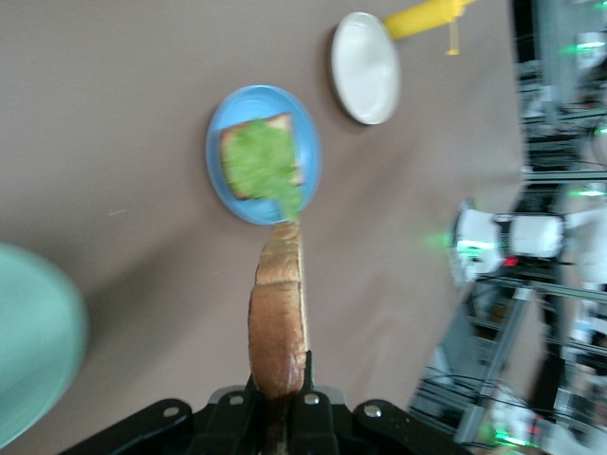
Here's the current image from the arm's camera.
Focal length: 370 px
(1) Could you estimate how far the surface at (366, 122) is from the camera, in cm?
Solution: 69.6
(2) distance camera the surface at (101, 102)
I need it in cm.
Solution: 40.5
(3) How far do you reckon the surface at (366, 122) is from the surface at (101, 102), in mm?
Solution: 454
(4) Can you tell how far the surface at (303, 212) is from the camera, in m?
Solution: 0.628
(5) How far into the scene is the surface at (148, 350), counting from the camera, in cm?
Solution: 45.9
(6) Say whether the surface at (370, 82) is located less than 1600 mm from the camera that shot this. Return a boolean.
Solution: true
